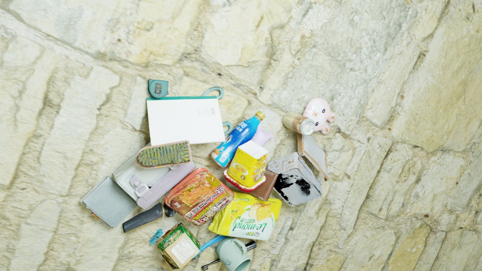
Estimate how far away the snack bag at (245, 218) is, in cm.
119.5
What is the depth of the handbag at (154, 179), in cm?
100.3
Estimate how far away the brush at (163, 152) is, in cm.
91.7
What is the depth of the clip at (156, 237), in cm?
109.7
